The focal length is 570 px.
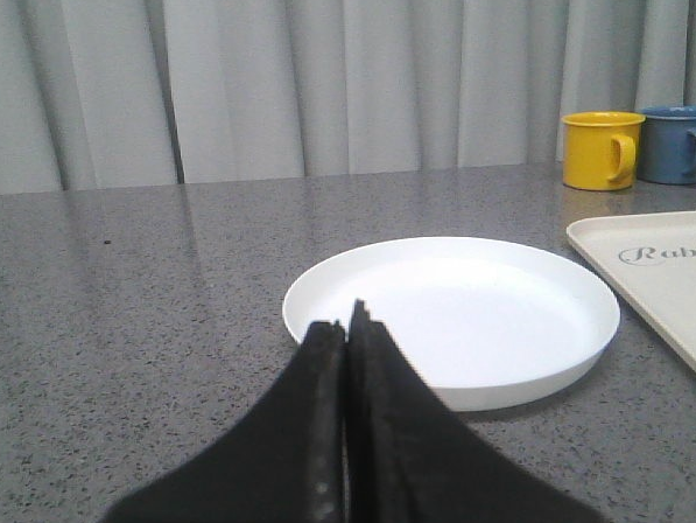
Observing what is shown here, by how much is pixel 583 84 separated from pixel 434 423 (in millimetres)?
683

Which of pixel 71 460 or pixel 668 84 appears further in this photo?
pixel 668 84

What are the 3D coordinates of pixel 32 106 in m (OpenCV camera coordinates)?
(-0.375, -0.184, 0.677)

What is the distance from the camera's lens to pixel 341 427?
0.274 ft

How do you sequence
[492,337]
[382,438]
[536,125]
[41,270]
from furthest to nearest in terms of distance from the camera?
[536,125] > [41,270] > [492,337] > [382,438]

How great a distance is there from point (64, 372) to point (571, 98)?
0.608m

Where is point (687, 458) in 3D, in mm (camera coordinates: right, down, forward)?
(133, 77, 230)

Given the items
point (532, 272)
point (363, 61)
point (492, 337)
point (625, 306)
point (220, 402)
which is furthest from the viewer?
point (363, 61)

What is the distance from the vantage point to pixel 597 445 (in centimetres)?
24.0

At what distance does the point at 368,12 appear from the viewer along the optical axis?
0.636 meters

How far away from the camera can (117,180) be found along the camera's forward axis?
0.714 metres

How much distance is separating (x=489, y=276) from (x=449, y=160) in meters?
0.353

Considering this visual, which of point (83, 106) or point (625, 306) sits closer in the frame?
point (625, 306)

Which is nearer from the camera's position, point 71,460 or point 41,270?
point 71,460

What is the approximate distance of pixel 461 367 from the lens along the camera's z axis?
0.299 m

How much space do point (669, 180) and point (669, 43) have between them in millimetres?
192

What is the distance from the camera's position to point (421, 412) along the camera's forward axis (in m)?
0.083

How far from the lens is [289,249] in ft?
1.586

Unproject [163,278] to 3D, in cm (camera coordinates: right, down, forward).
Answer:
(-14.1, 1.3, 44.1)

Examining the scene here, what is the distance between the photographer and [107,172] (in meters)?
0.709

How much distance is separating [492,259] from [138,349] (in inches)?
9.44

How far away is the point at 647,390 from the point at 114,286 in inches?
14.01

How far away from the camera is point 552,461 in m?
0.234
